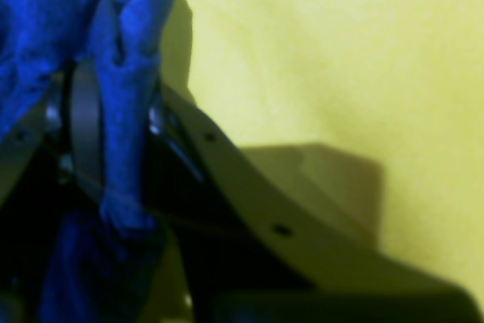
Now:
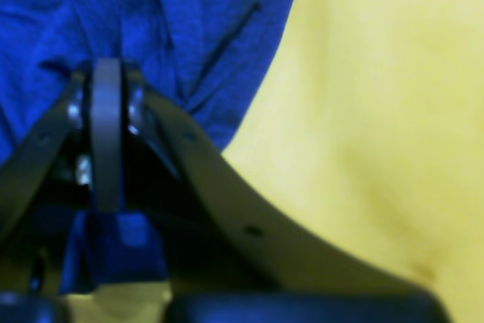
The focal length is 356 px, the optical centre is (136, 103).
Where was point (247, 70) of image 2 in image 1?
hidden
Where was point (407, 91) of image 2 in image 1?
out of view
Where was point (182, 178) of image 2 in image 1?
on the gripper
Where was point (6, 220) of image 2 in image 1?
on the gripper
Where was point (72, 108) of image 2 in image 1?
on the gripper
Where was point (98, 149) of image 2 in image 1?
on the gripper
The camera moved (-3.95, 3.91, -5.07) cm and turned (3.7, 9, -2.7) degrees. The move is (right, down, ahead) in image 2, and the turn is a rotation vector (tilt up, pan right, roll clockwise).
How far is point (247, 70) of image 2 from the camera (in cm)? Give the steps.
In image 1: hidden, so can't triangulate
Depth by eye ≈ 14.6 cm
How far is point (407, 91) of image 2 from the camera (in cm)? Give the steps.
In image 1: out of view, so can't triangulate
Depth by eye ≈ 14.3 cm
